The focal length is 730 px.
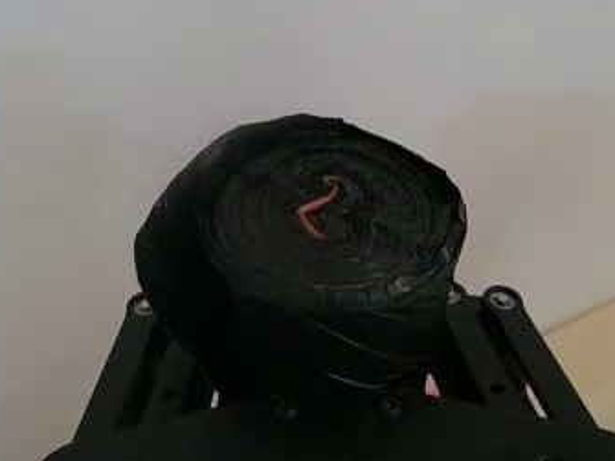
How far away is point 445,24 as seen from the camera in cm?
34.4

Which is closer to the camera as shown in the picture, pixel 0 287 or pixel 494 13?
pixel 0 287

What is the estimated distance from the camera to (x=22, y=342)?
272mm

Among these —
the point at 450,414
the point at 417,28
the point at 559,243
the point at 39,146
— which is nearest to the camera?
the point at 450,414

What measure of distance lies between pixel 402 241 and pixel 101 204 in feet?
0.566

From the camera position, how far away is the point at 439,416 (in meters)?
0.126

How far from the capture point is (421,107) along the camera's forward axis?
0.353 meters

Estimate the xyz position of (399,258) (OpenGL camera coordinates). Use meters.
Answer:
(0.016, -0.005, -0.124)

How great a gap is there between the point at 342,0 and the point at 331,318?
0.722ft

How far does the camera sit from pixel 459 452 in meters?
0.121

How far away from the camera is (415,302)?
121 millimetres

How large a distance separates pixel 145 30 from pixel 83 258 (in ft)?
0.291

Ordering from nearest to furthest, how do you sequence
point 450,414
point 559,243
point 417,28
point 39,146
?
point 450,414 < point 39,146 < point 417,28 < point 559,243

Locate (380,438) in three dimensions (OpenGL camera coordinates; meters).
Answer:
(0.012, -0.034, -0.123)

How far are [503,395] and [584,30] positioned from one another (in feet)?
1.058

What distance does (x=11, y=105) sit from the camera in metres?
0.240

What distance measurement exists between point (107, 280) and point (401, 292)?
18.9 cm

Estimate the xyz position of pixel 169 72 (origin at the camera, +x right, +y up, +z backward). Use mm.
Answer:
(-52, 60, -269)

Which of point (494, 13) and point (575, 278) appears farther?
point (575, 278)

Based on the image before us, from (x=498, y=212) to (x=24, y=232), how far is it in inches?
10.46

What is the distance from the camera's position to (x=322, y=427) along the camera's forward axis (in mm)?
124

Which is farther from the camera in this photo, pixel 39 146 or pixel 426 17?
pixel 426 17

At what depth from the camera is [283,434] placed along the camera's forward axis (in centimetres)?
12.3
